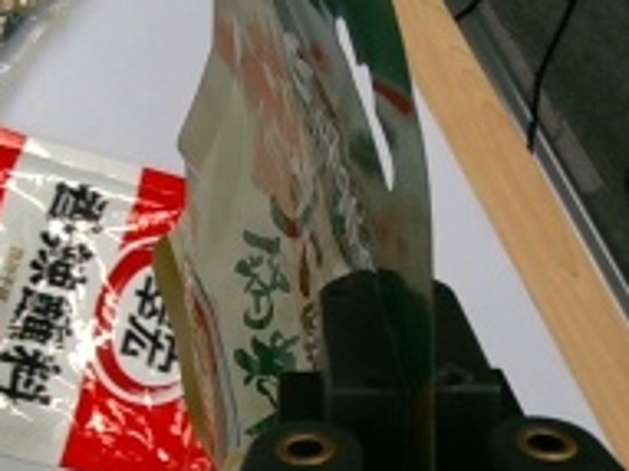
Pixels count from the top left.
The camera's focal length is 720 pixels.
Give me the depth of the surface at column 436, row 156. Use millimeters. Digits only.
449
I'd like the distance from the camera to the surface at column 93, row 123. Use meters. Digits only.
0.386
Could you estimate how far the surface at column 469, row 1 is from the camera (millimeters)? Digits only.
1513
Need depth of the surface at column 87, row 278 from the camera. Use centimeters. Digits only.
34.5
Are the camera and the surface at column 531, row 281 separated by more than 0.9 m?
No.
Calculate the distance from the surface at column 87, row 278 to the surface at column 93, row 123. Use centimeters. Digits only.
9.0
